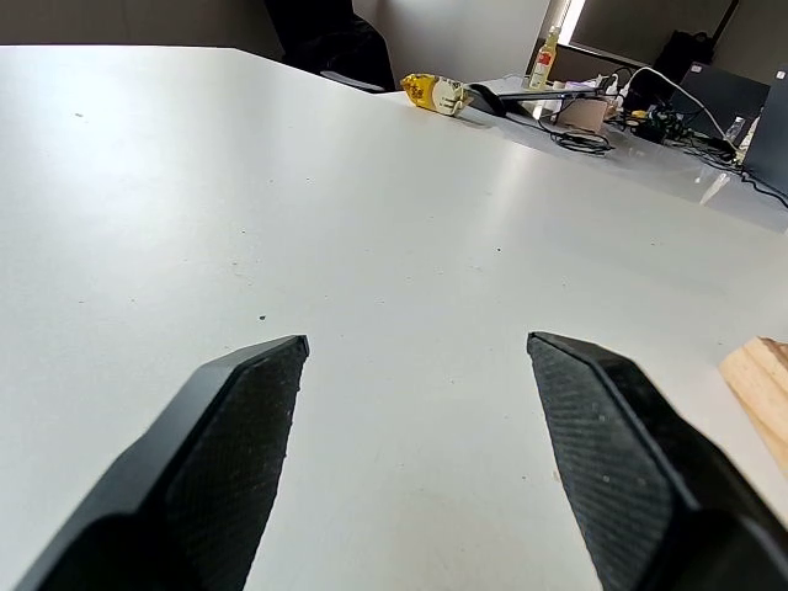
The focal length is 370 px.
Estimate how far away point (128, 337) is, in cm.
12.8
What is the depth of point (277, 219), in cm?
21.2
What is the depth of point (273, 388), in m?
0.08
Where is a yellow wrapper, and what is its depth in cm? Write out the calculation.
Pixel: (441, 95)
Opposite edges: (401, 83), (467, 103)
Apparent span = √((467 − 401)² + (103 − 83)²) = 69 px
Actual span ≈ 10.2 cm
Distance from the camera = focal length × actual span ÷ apparent span = 370 × 10.2 ÷ 69 = 54.7 cm
